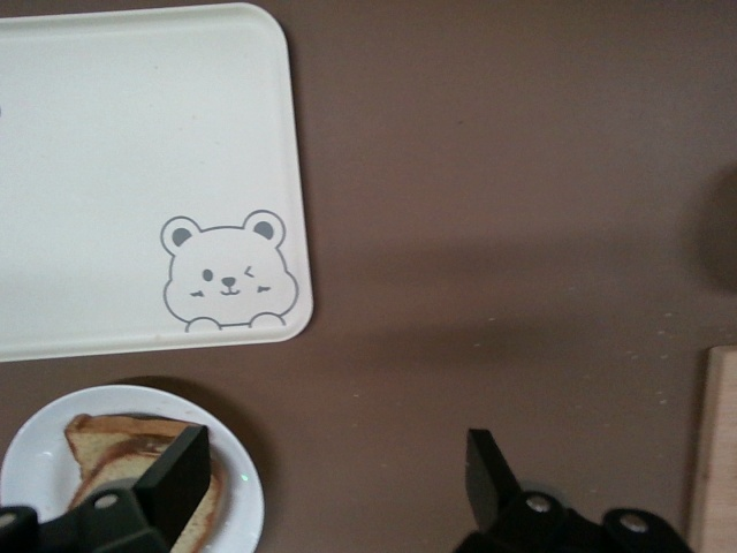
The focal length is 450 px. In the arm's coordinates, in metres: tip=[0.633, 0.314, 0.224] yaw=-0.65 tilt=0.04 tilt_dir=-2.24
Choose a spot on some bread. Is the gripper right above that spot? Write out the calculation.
Bread: at (113, 448)
Where the gripper would land: (356, 305)
Gap right in the image ≈ -0.207 m
Gap up in the image ≈ -0.114 m
Image right, in the arm's axes = (cos(yaw), sin(yaw)) = (cos(-0.65), sin(-0.65)) = (0.796, -0.605)
Image up, in the arm's axes = (-sin(yaw), cos(yaw)) = (0.605, 0.796)
Move = gap right · image right + gap up · image up = -0.207 · (0.796, -0.605) + (-0.114) · (0.605, 0.796) = (-0.234, 0.034) m
Target = tip + move = (0.633, 0.314) + (-0.234, 0.034) = (0.399, 0.348) m
Distance to move = √((-0.234)² + 0.034²) = 0.236 m
Lined up (within 0.02 m)? 0.236 ≥ 0.02, so no
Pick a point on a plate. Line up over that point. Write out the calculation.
Plate: at (39, 477)
Where the gripper would land: (356, 305)
Gap right in the image ≈ -0.282 m
Gap up in the image ≈ -0.146 m
Image right, in the arm's axes = (cos(yaw), sin(yaw)) = (cos(-0.65), sin(-0.65)) = (0.796, -0.605)
Image up, in the arm's axes = (-sin(yaw), cos(yaw)) = (0.605, 0.796)
Move = gap right · image right + gap up · image up = -0.282 · (0.796, -0.605) + (-0.146) · (0.605, 0.796) = (-0.313, 0.054) m
Target = tip + move = (0.633, 0.314) + (-0.313, 0.054) = (0.320, 0.368) m
Distance to move = √((-0.313)² + 0.054²) = 0.318 m
Lined up to begin with (within 0.02 m)? 0.318 ≥ 0.02, so no
